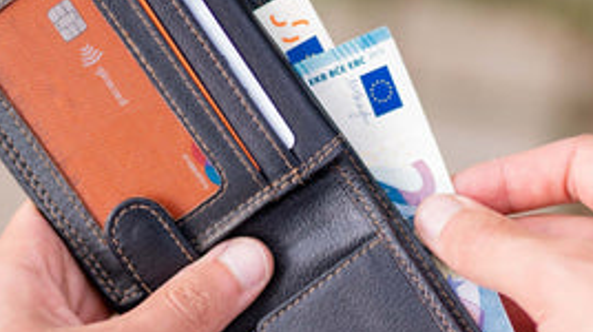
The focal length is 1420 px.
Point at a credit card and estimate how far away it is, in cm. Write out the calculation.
Position in the image: (91, 100)
Edge pixels: (9, 3), (186, 213)
Span in pixels = √((186 − 9)² + (213 − 3)²) = 275 px
Physical span ≈ 8.1 cm
Depth = focal length × physical span / span in pixels = 1420 × 8.1 / 275 = 41.8 cm
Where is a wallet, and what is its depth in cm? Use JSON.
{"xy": [337, 306], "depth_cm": 41.7}
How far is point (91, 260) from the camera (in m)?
0.430
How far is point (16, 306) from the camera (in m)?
0.424
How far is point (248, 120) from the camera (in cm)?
41.1
